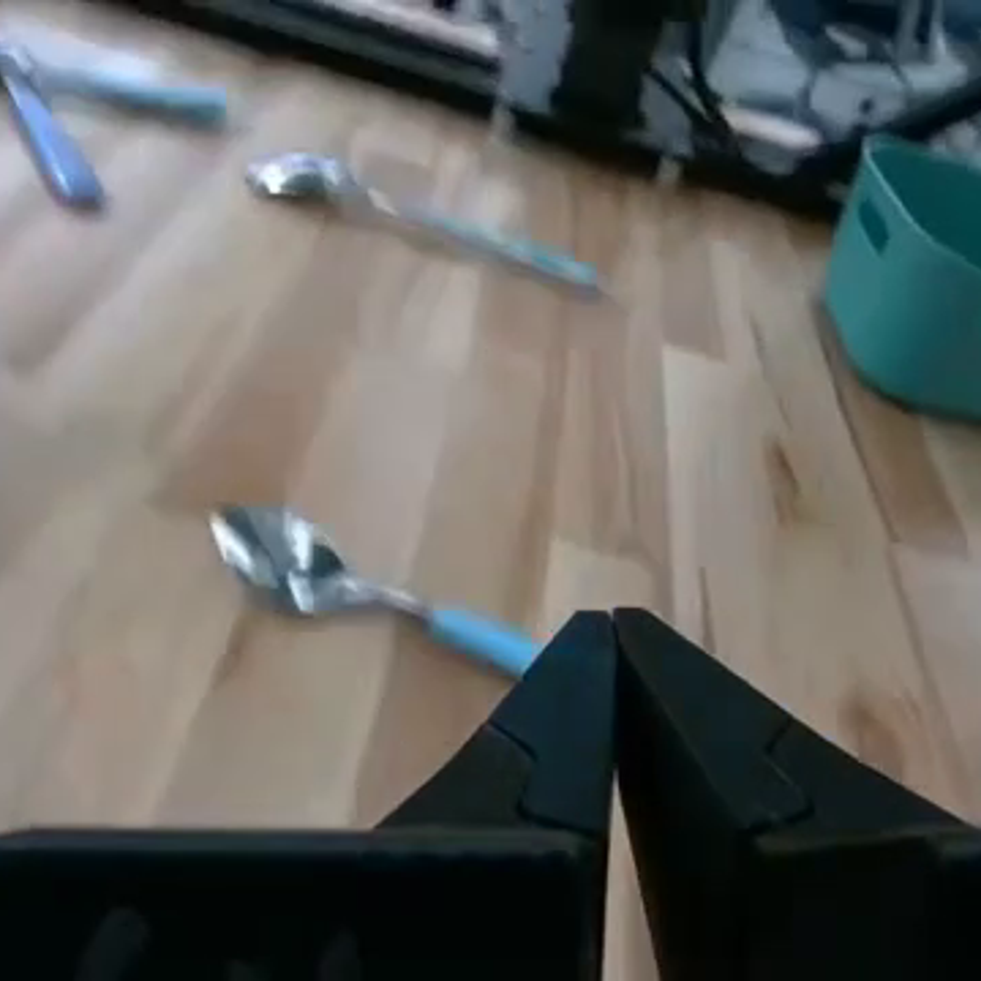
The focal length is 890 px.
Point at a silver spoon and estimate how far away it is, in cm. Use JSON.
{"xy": [309, 178], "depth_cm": 43.3}
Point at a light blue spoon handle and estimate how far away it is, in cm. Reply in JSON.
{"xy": [194, 104], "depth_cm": 45.0}
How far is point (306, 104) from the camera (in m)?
0.498
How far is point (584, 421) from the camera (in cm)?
35.5
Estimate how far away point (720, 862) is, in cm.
6.5
